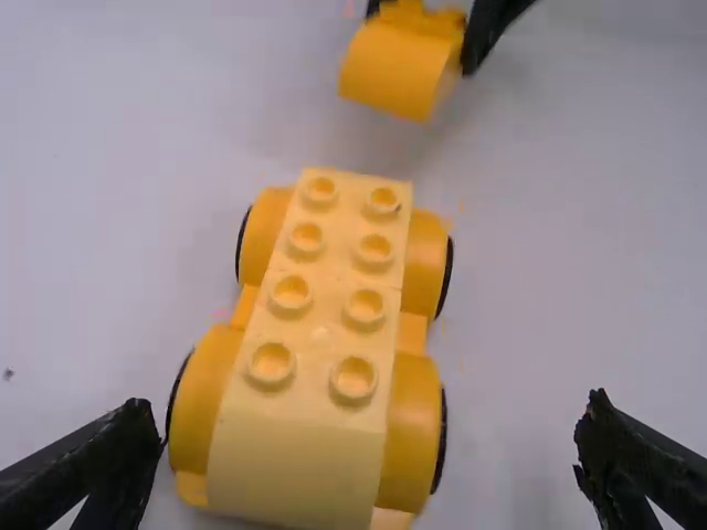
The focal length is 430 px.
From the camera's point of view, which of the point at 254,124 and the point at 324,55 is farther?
the point at 324,55

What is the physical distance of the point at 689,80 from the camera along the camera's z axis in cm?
26.1

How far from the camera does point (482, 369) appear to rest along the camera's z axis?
13.5cm

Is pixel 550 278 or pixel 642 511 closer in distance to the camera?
pixel 642 511

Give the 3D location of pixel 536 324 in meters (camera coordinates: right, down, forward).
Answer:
(0.059, 0.019, 0.147)

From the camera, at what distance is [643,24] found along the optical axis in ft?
0.98

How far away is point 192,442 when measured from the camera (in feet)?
0.29

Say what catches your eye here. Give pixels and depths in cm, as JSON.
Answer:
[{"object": "yellow car", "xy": [322, 332], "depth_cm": 9.4}]

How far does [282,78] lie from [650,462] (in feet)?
0.70

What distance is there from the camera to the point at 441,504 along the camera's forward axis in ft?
0.37

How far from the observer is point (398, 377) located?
0.313 ft

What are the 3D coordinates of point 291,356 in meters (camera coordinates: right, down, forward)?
(-0.015, 0.018, 0.087)

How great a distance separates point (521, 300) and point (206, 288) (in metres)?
0.11

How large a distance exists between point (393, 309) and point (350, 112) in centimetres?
13.7

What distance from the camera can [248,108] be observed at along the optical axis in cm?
20.0

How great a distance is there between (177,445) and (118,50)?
0.708ft

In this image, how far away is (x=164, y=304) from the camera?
0.450 feet

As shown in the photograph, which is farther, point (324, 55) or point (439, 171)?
point (324, 55)
